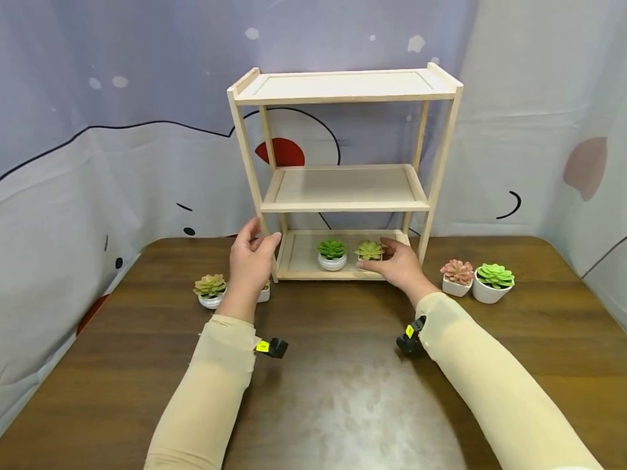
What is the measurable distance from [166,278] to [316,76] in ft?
1.803

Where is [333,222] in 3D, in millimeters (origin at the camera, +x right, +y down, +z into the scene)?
(51, -35, 802)

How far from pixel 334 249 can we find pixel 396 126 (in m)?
0.301

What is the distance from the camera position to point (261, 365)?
0.537 metres

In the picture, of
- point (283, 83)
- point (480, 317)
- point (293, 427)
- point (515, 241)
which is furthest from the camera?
point (515, 241)

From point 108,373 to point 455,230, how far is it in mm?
786

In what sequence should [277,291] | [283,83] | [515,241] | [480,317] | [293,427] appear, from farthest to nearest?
[515,241], [277,291], [480,317], [283,83], [293,427]

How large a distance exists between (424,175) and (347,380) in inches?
17.68

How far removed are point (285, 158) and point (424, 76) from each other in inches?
12.33

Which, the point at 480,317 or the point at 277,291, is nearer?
the point at 480,317

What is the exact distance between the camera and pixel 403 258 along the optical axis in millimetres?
581

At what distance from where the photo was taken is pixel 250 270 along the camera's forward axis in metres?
0.472

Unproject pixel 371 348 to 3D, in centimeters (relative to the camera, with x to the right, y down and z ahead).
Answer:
(10.1, 22.0, 55.2)

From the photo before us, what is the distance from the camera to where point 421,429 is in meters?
0.448

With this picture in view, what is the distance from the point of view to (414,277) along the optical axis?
55.3 cm

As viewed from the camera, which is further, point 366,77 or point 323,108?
point 323,108

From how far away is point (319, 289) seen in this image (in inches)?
26.72

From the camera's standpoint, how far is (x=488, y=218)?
2.498ft

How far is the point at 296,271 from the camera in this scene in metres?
0.689

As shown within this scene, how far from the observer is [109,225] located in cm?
70.2

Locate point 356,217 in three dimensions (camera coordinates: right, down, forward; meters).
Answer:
(0.108, -0.049, 0.793)

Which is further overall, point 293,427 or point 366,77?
point 366,77

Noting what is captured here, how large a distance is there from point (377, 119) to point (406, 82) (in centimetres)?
14.5
